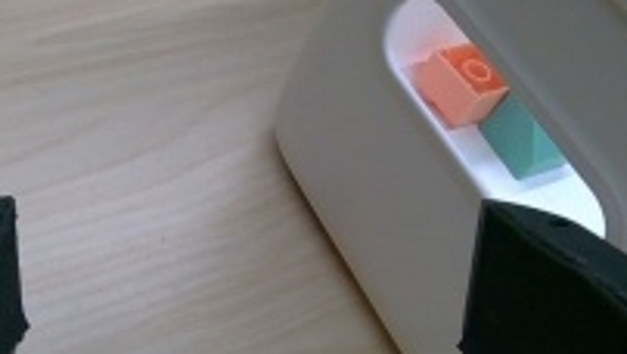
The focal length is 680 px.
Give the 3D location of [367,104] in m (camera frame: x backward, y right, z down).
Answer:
(-0.224, 0.016, -0.023)

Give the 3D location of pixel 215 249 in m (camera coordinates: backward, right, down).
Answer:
(-0.253, -0.037, 0.028)

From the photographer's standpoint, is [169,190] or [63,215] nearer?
[63,215]

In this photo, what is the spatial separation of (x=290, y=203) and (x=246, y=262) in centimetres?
3.6

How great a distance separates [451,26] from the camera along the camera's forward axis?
0.33 meters

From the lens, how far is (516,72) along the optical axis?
0.582ft

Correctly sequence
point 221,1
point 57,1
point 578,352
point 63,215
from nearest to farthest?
point 578,352, point 63,215, point 57,1, point 221,1

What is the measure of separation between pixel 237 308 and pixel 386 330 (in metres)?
0.06

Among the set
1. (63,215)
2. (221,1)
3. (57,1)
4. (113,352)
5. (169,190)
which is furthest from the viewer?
(221,1)

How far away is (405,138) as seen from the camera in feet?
0.70

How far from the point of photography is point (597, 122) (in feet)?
0.54

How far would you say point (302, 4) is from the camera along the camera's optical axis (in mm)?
355

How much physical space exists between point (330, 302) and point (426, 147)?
81mm

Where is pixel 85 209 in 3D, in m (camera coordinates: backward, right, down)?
(-0.240, -0.084, 0.012)

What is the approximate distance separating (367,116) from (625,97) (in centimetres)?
8.3

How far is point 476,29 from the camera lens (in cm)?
18.4

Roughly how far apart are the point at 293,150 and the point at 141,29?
0.10 m

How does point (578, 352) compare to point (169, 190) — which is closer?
point (578, 352)

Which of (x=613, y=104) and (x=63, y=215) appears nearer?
(x=613, y=104)

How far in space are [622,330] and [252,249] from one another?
19.0 cm

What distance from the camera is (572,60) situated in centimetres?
16.5

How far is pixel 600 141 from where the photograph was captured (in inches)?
6.48

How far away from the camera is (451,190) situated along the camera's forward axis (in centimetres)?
20.4
